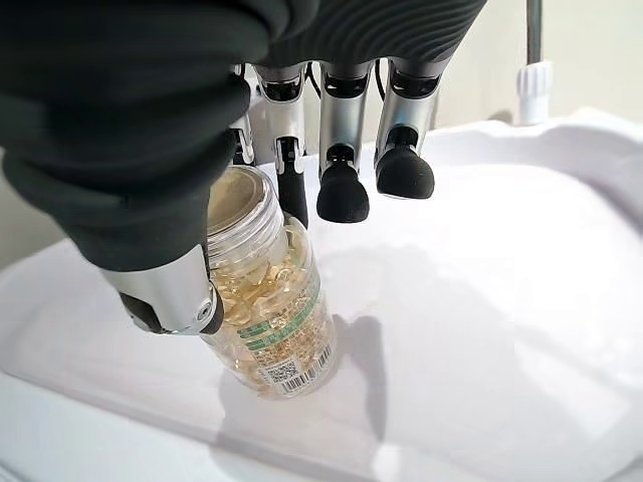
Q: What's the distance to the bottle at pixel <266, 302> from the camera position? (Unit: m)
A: 0.110 metres
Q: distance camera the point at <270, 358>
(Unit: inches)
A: 4.8 inches
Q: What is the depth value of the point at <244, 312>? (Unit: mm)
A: 109 millimetres
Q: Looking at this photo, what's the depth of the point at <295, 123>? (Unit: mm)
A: 142 millimetres
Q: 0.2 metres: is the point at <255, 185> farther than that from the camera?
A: no
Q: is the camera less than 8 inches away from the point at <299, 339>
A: yes
